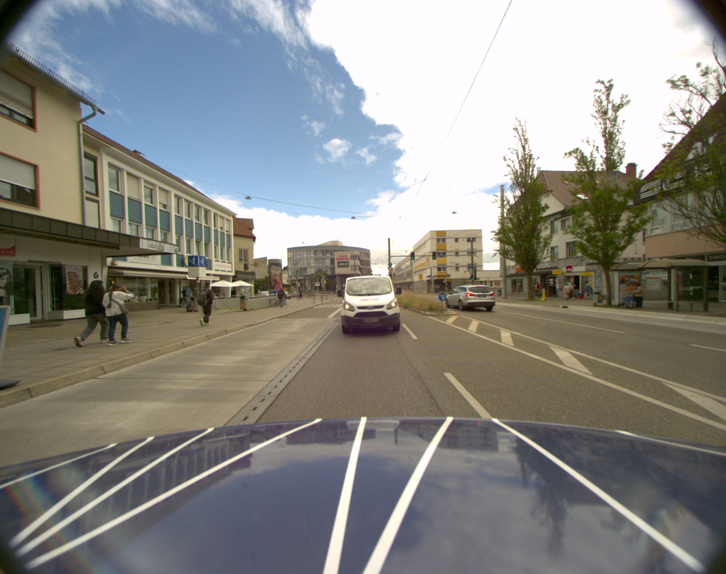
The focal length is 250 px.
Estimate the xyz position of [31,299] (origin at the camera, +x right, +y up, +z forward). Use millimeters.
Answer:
(-13844, -392, 10604)

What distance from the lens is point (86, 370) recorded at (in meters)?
4.85

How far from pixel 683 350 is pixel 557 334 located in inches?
96.8

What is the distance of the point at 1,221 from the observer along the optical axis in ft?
24.2

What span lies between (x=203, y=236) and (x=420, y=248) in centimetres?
6014

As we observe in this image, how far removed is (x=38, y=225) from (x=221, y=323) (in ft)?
20.8

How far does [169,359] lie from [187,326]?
5.31 m

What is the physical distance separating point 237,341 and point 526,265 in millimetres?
25901

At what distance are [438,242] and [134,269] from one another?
6073 centimetres

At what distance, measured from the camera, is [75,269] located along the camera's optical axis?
35.6 feet

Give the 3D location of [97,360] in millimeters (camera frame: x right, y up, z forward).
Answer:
(-5822, -1532, 5549)

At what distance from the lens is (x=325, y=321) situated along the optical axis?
12875mm

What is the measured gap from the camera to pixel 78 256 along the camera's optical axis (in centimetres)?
1087

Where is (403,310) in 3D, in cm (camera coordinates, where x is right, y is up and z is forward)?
(263, -137, 1723)

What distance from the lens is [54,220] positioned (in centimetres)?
1036

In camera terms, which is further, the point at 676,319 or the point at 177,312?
the point at 177,312

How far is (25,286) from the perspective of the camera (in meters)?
11.2

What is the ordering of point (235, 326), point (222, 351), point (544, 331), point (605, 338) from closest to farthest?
point (222, 351)
point (605, 338)
point (544, 331)
point (235, 326)

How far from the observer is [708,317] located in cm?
1152

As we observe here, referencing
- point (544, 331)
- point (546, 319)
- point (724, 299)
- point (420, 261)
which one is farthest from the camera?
point (420, 261)

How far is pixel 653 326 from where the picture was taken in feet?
31.8

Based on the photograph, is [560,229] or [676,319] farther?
[560,229]

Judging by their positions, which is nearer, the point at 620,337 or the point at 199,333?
the point at 620,337
